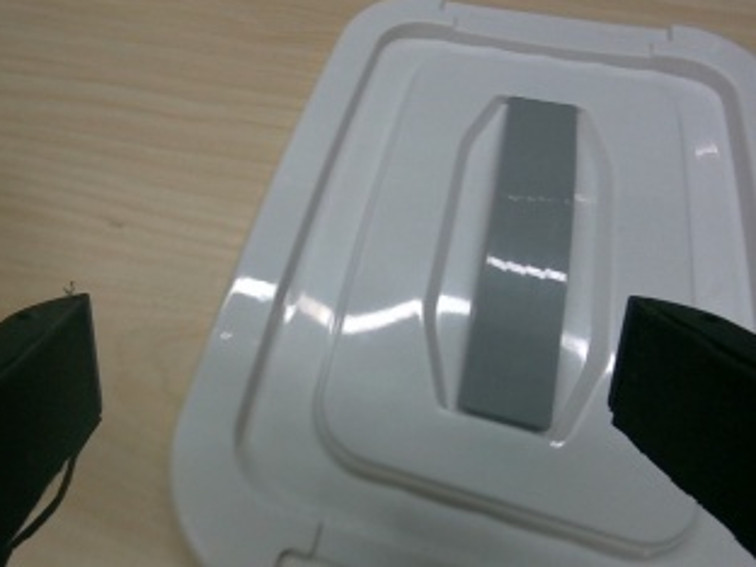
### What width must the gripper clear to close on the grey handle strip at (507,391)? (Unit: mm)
Around 25 mm, I'd say.

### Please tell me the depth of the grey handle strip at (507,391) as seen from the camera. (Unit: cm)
The camera is 14.5 cm from the grey handle strip at (507,391).

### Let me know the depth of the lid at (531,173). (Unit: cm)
Its depth is about 18.3 cm.

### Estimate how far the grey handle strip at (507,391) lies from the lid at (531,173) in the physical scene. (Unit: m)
Roughly 0.081 m.

